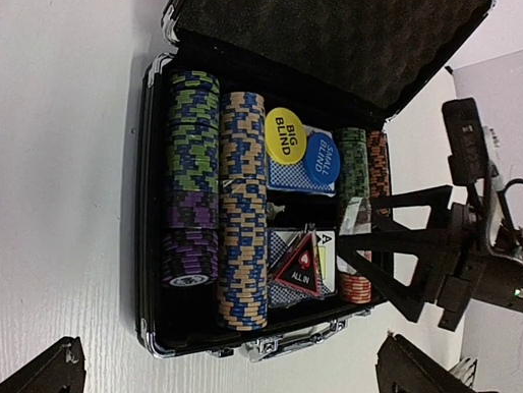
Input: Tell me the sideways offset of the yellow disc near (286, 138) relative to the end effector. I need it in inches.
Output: Seen from the wrist camera, the yellow disc near (286, 138) is offset from the fingertips by 1.8 in right.
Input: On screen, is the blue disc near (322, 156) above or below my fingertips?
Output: The blue disc near (322, 156) appears above the fingertips in the photo.
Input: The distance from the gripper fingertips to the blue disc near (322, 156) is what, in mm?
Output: The blue disc near (322, 156) sits 251 mm from the gripper's fingertips.
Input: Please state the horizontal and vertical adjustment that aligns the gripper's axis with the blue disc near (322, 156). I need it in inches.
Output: The in-plane displacement from the gripper axis to the blue disc near (322, 156) amounts to 3.3 in right and 1.0 in down.
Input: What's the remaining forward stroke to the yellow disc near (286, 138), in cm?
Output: Only counting the approach direction, the yellow disc near (286, 138) is forward of the fingertip plane by 21.9 cm.
